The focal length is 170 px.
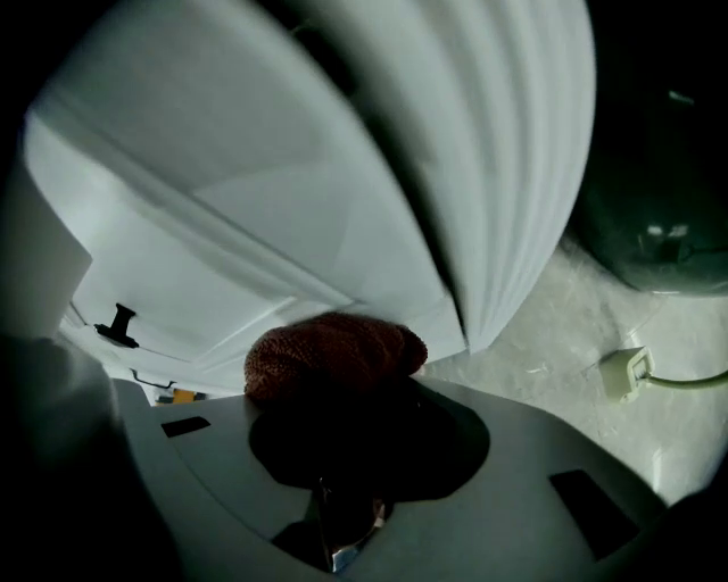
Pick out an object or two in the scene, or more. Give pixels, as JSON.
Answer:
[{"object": "cable", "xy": [687, 383]}, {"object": "small black knob", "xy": [116, 324]}, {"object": "bunched reddish-brown cloth", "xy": [336, 349]}]

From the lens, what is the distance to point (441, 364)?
0.429 meters

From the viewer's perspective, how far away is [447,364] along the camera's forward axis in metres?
0.423
